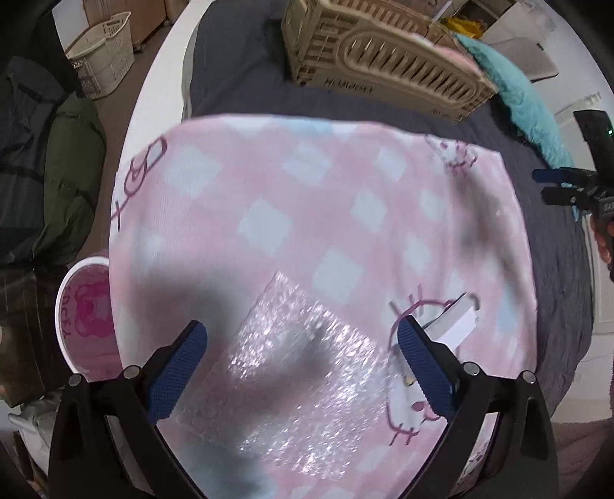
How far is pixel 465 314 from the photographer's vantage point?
7.65 inches

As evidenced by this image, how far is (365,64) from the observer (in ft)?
0.640

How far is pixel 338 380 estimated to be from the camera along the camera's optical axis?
166 millimetres

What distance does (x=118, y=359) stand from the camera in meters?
0.388

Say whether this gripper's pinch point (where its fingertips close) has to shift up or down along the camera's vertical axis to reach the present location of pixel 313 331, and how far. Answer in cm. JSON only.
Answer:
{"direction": "down", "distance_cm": 2.0}

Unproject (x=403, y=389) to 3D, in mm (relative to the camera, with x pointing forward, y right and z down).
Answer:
(186, 97, 128)

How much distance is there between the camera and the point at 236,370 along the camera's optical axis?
0.137 meters

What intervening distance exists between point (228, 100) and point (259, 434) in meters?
0.279

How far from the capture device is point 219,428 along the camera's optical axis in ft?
0.394

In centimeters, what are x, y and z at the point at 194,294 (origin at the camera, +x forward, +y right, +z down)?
(13.7, -6.9, 2.3)

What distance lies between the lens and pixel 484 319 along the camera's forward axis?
0.762 feet

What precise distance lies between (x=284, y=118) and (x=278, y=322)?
17.1cm

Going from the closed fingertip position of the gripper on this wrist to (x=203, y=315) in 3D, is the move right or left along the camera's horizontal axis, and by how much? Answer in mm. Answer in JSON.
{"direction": "left", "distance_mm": 63}

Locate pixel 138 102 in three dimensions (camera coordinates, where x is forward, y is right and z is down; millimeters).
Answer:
(174, -187, -175)

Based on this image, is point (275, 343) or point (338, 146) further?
point (338, 146)

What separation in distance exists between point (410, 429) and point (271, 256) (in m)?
0.231

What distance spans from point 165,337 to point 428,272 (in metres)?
0.235

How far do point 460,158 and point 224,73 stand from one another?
13.12 inches

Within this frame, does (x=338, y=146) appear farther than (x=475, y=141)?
No

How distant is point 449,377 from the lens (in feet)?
0.201

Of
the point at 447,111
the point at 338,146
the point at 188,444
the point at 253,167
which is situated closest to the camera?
the point at 188,444

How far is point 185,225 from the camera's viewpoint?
14.2 centimetres

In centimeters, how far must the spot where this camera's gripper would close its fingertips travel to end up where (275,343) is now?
3.8

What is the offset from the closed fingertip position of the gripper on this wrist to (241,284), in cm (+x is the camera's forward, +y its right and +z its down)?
(2.2, -4.1, -1.7)

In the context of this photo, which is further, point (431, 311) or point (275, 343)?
point (431, 311)

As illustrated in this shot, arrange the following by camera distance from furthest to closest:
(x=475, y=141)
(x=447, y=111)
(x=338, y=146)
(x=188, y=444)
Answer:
(x=475, y=141) → (x=447, y=111) → (x=338, y=146) → (x=188, y=444)

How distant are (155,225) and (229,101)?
13.5cm
